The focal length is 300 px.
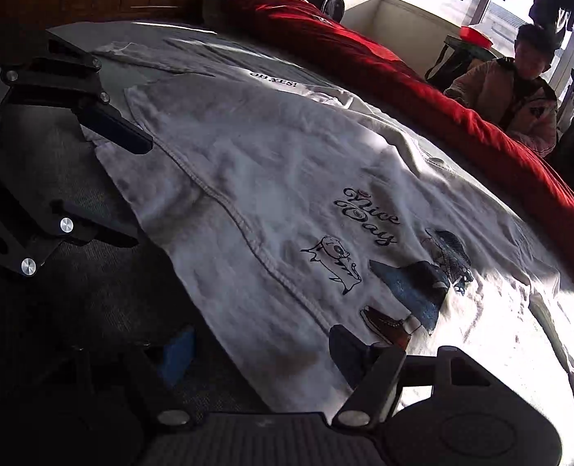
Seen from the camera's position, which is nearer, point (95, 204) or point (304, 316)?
point (304, 316)

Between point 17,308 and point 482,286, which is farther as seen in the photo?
point 482,286

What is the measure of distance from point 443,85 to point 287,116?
1709 mm

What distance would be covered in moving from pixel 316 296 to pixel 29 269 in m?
0.137

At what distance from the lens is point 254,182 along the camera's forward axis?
233 millimetres

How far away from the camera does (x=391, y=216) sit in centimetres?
26.1

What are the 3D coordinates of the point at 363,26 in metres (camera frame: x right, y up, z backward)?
(0.699, 1.835, -2.183)

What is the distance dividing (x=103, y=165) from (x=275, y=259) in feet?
0.546

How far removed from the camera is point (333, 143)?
0.324 m

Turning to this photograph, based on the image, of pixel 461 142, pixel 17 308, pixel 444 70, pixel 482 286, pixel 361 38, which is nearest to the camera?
pixel 17 308

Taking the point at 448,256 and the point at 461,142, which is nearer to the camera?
the point at 448,256

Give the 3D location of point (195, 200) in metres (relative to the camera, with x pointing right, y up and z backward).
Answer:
(-0.064, 0.024, -0.205)

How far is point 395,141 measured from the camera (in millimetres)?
417

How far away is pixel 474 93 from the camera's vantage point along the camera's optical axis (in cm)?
105.3

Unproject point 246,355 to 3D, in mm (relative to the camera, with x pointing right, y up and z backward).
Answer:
(-18, -57, -133)

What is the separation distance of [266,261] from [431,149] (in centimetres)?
53.4

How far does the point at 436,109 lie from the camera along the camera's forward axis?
2.096ft

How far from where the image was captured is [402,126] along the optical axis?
24.16 inches

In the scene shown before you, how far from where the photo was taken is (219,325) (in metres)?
0.136

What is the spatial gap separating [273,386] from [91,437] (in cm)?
9.5

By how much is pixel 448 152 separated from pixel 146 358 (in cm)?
70.1

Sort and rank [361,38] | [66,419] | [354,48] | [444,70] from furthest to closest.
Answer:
[444,70] > [361,38] > [354,48] > [66,419]

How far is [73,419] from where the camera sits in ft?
0.135
